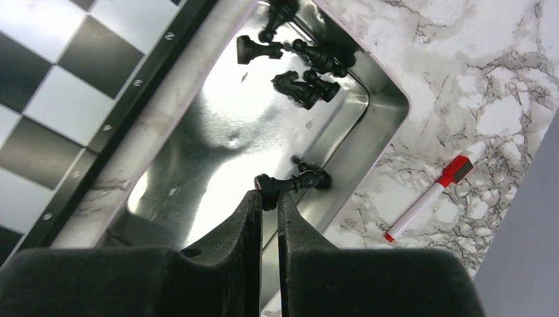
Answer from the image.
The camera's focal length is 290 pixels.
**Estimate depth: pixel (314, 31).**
Depth: 18.4 cm.

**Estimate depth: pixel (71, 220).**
Depth: 18.7 cm.

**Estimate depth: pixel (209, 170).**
Depth: 20.1 cm.

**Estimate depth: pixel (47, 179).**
Depth: 16.2 cm.

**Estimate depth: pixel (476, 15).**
Depth: 22.9 cm.

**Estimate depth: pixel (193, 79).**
Depth: 18.3 cm.

